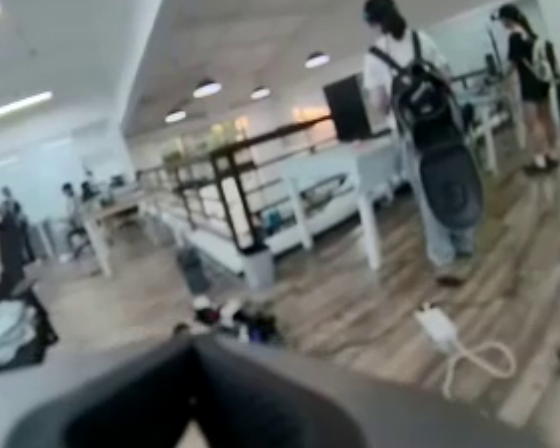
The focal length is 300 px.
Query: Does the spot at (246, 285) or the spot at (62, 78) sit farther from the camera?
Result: The spot at (62, 78).
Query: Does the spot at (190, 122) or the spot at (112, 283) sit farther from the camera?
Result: The spot at (190, 122).
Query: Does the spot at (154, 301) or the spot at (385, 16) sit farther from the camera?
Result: The spot at (154, 301).
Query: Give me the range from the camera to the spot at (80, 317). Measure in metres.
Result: 2.12 m.
